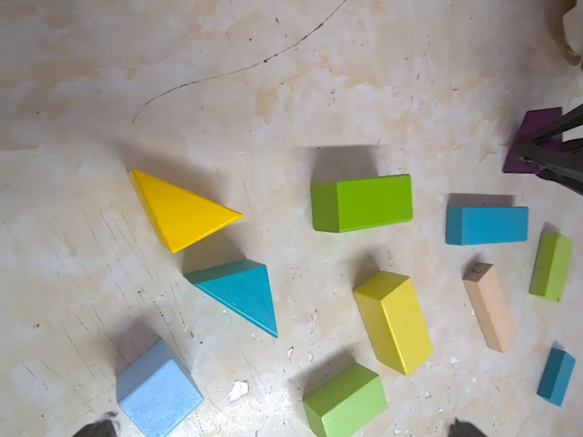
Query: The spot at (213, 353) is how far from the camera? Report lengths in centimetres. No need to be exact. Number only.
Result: 21
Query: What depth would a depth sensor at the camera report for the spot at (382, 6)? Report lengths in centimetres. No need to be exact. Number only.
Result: 27
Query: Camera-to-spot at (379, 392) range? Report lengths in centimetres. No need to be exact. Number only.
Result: 24
